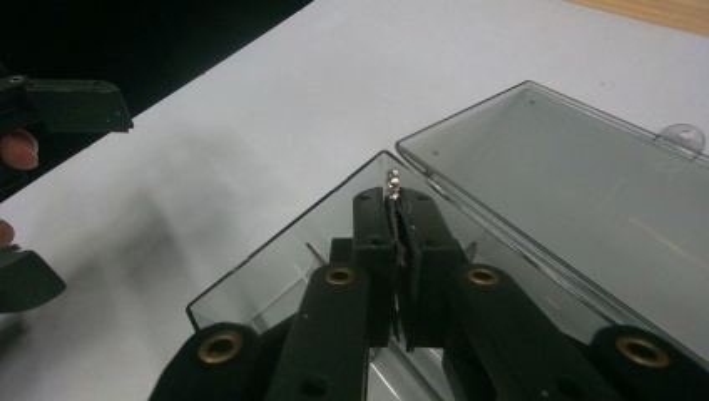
Operator: Distance of the point at x=122, y=340 from the lens? Round it.
Robot: Approximately 0.22 m.
Operator: Distance of the point at x=505, y=126 from the lens? Round it.
Robot: Approximately 0.23 m.
Operator: Distance of the point at x=127, y=60 from the lens? Round it.
Robot: Approximately 0.38 m.
Operator: Distance of the point at x=372, y=179 from the lens? Round it.
Robot: Approximately 0.19 m.
Operator: Distance of the point at x=571, y=201 from the lens? Round it.
Robot: Approximately 0.19 m.
Operator: Distance of the point at x=117, y=259 from the lens? Round it.
Robot: Approximately 0.25 m.
